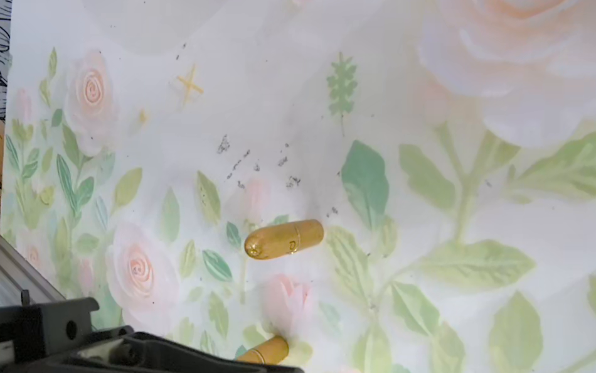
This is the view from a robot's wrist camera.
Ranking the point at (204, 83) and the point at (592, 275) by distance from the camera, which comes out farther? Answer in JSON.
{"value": "point at (204, 83)"}
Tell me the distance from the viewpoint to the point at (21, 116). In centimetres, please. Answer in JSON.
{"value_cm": 51}
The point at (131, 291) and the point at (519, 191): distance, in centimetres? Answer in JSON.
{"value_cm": 36}
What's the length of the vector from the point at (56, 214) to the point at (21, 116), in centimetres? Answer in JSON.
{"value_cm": 13}
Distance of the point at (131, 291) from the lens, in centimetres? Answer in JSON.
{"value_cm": 42}
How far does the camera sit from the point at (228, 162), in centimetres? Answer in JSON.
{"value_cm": 34}
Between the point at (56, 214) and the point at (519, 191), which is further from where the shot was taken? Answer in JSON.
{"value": "point at (56, 214)"}
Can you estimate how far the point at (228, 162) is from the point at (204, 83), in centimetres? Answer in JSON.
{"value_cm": 7}
